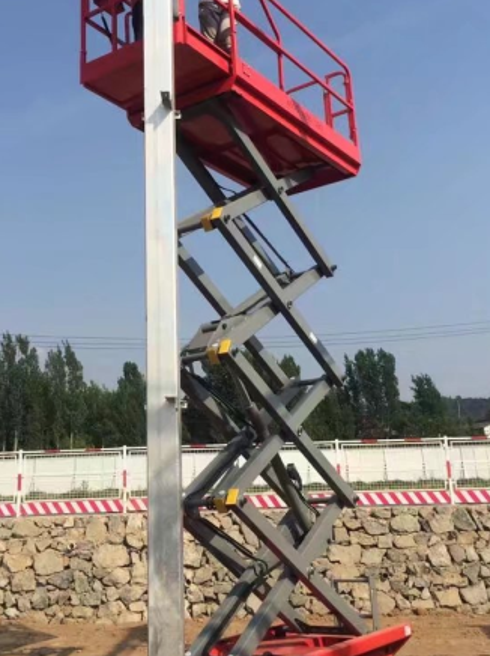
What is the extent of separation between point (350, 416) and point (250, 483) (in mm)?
57801

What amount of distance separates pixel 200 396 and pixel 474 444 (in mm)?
11438

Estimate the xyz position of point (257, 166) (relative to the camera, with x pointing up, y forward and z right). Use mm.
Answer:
(1510, 7413, 120)

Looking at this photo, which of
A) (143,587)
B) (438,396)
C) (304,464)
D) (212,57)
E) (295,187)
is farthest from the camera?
(438,396)

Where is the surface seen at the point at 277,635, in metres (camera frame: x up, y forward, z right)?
(-3.12, 8.44, 0.32)

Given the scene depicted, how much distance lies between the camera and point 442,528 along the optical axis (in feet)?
49.7

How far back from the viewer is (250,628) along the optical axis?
7025 mm

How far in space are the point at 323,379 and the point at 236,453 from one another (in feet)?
3.70

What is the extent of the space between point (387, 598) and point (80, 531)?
18.6ft

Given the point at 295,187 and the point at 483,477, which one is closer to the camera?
the point at 295,187

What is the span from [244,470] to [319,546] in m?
1.24

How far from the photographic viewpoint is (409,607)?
14.8 metres

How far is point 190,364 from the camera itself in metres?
7.29

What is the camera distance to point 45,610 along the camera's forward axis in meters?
14.6

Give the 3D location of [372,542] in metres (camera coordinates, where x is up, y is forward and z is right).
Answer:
(-3.93, 15.21, 2.33)

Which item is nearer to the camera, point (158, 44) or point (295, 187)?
point (158, 44)

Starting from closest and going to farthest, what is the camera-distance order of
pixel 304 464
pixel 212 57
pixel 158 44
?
1. pixel 158 44
2. pixel 212 57
3. pixel 304 464

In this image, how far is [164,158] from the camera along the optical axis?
547cm

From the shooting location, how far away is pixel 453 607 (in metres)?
14.8

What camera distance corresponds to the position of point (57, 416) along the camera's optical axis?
5977cm

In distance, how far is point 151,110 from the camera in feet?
17.9

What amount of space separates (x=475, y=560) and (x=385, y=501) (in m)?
1.84

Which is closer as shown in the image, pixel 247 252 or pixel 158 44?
pixel 158 44
